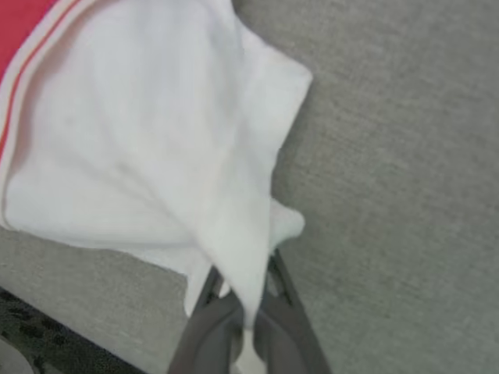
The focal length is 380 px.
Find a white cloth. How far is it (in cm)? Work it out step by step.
Position in the image: (166, 95)
Opposite edges: (121, 250), (234, 14)
Span in the image = √((234 - 121)² + (250 - 14)²) = 262 px
Real span ≈ 8.9 cm
Distance = focal length · real span / span in the image = 380 · 8.9 / 262 = 12.9 cm
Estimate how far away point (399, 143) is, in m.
0.124
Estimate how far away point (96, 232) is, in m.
0.136
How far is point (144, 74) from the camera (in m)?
0.120
